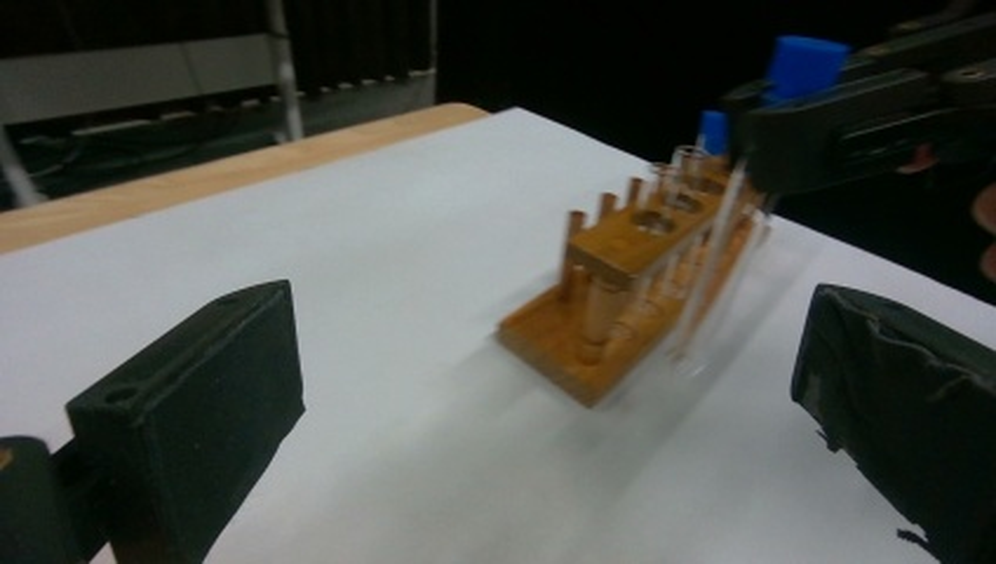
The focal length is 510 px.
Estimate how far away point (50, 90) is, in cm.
130.5
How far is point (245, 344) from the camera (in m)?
0.07
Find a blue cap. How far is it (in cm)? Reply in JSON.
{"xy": [806, 62], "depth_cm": 12.9}
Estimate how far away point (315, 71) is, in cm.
217.2
